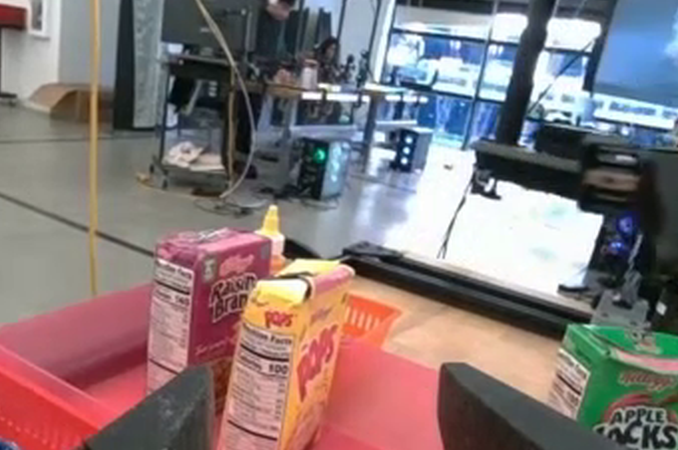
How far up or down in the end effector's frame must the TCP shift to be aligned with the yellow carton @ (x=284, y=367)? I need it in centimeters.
11.0 centimeters down.

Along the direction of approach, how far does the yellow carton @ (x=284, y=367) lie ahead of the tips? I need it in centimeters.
About 21.1 centimeters.

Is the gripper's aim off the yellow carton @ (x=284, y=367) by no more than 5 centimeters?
no

